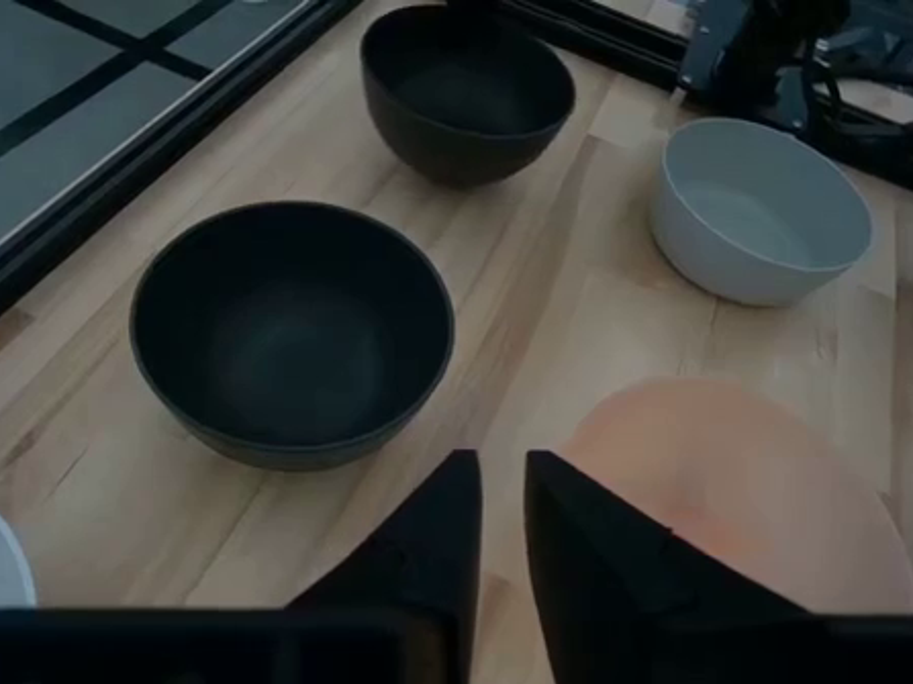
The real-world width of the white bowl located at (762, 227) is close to 15.8 cm.
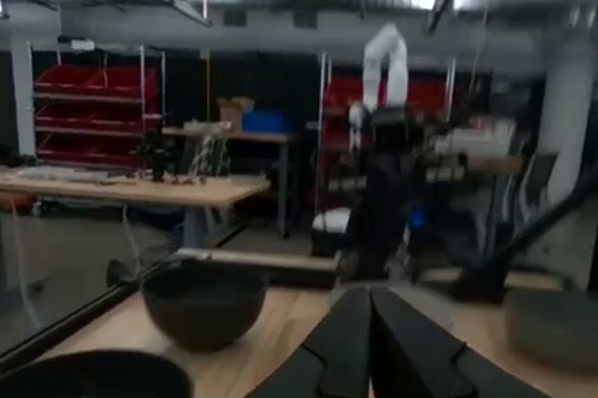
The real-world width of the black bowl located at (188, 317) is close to 12.6 cm.
